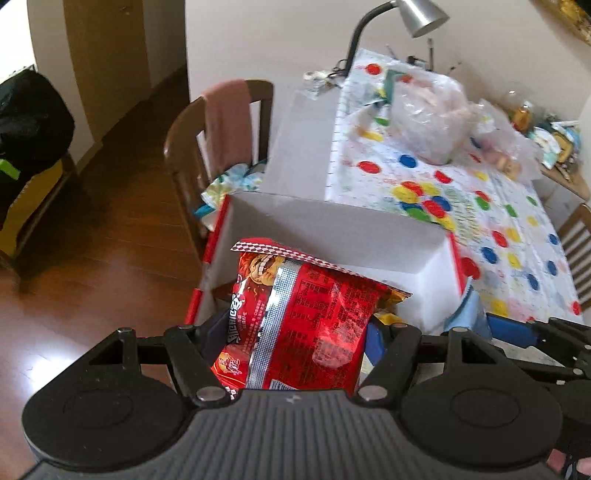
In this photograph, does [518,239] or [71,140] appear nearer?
[518,239]

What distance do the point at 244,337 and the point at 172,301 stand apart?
1.022 metres

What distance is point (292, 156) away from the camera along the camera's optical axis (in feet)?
1.597

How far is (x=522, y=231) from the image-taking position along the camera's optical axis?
1.501 feet

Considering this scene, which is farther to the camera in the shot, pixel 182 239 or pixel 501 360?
pixel 182 239

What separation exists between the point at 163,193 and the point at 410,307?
1.347 m

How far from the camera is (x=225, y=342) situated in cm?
11.8

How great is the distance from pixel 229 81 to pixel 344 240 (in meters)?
0.521

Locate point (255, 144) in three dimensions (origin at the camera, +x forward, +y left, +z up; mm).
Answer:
(831, 119, 319)

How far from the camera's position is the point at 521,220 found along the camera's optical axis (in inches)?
18.93

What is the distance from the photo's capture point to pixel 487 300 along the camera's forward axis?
35.0cm

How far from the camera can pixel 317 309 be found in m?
0.117

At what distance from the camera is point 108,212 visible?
4.011 ft

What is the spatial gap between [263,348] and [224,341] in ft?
0.060

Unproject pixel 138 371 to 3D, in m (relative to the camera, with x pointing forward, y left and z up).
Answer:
(0.065, 0.044, -0.036)

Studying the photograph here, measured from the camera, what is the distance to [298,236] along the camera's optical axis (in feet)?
1.063

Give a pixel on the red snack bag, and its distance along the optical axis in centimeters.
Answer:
(303, 325), 11.6 centimeters

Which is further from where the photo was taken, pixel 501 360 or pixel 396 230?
pixel 396 230
